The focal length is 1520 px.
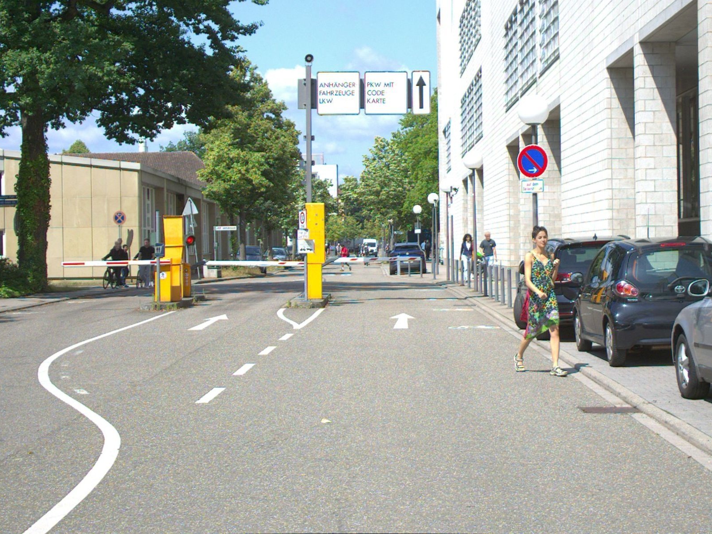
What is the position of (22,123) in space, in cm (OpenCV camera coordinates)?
(-922, -394, 4218)

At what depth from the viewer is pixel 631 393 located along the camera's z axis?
14.9 m

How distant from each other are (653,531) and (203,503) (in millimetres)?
2593

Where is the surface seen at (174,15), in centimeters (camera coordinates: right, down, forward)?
(-533, -735, 4484)

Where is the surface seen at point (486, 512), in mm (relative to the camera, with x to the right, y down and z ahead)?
(732, 1374, 8588)

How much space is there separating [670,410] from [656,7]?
14.1 metres

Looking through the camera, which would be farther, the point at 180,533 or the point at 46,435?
the point at 46,435

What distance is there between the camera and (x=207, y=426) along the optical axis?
1248cm

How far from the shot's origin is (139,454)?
1085cm

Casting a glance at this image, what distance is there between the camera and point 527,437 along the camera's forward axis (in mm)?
11872

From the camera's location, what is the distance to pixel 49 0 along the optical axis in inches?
1753

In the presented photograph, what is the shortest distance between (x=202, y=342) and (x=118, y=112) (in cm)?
3078

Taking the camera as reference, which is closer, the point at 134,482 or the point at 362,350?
the point at 134,482

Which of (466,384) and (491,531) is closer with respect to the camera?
(491,531)

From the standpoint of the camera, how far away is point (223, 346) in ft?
71.2

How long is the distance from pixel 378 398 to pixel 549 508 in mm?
6138

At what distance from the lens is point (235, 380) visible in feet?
54.6

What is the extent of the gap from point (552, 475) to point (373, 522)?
2226 mm

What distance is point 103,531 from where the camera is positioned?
7.93 metres

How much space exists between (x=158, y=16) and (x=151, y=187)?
13.7 m

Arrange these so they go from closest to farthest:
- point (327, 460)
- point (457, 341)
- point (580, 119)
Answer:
point (327, 460) → point (457, 341) → point (580, 119)

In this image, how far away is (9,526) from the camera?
8126mm

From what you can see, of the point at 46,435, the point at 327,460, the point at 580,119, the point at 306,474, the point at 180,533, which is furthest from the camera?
the point at 580,119
